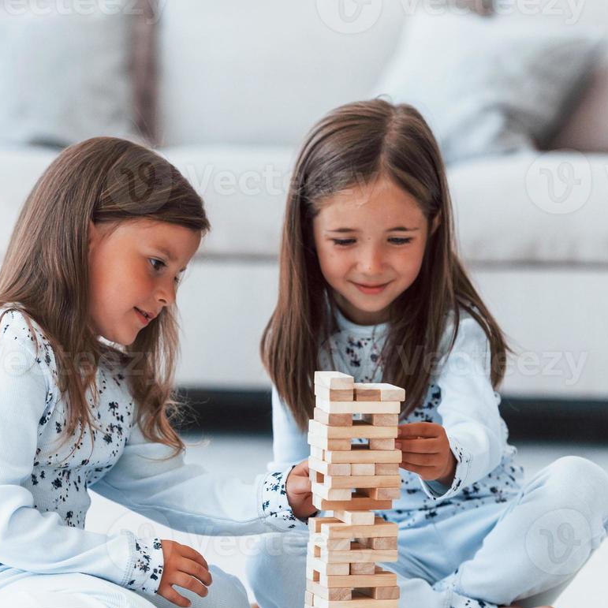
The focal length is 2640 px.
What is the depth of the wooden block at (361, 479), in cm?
269.9
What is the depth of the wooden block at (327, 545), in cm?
269.9
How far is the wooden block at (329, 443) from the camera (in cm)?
269.0
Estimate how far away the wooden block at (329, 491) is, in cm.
270.4
